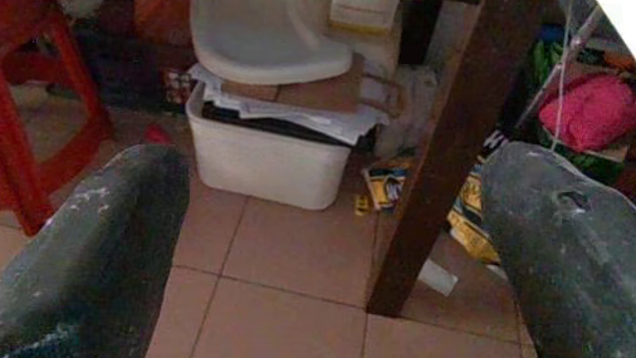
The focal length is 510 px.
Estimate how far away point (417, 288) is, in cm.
92.3
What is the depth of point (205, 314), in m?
0.851
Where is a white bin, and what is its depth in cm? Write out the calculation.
Location: (279, 168)
Opposite edges: (191, 128), (336, 191)
Apparent span = √((336 - 191)² + (191 - 128)²) = 158 px
Actual span ≈ 29.6 cm
Depth = focal length × actual span / apparent span = 510 × 29.6 / 158 = 95.5 cm
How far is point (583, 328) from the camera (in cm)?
6.5
